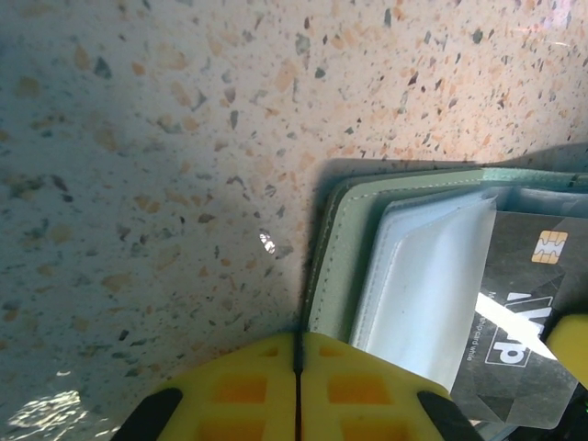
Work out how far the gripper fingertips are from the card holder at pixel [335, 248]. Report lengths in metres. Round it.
~0.03 m
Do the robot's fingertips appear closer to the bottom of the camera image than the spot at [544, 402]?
no
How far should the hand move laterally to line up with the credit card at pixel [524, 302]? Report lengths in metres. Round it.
0.08 m right
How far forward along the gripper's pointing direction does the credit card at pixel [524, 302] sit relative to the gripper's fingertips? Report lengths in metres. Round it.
~0.03 m
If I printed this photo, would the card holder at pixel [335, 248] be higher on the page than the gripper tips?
yes
